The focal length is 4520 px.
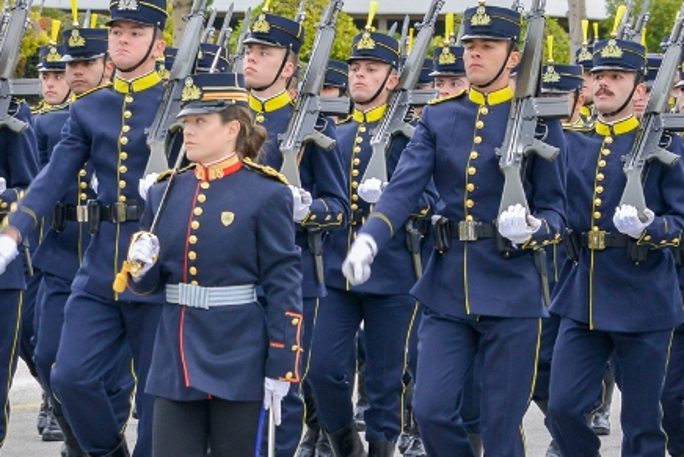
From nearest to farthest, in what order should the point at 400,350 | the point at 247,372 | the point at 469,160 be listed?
the point at 247,372, the point at 469,160, the point at 400,350

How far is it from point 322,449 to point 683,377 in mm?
3426

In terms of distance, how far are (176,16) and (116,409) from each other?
119 feet

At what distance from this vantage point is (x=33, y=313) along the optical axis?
24242 mm

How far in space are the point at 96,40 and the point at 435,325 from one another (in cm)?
452

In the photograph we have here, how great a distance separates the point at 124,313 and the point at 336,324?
10.3 feet

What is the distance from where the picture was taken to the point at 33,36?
1899 inches

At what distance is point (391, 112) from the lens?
2259 centimetres

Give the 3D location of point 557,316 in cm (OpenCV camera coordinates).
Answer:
(89, 36, 1861)

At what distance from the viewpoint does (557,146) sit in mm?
17164

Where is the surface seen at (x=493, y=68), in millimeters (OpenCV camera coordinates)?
(569, -602, 17024)

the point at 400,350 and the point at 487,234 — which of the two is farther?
the point at 400,350

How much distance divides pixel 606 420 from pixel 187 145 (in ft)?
39.8

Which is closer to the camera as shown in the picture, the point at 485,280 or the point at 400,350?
the point at 485,280

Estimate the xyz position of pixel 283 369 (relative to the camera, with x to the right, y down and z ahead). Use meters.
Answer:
(-0.19, 0.45, 14.26)

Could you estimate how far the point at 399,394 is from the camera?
20005 millimetres

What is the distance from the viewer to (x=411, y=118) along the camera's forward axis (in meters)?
23.7

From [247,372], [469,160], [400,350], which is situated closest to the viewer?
[247,372]

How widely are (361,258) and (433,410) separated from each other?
962 millimetres

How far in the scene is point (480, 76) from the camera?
1701 cm

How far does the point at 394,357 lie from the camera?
2057 cm

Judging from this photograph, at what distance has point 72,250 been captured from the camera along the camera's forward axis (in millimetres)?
20003

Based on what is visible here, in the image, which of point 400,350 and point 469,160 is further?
point 400,350
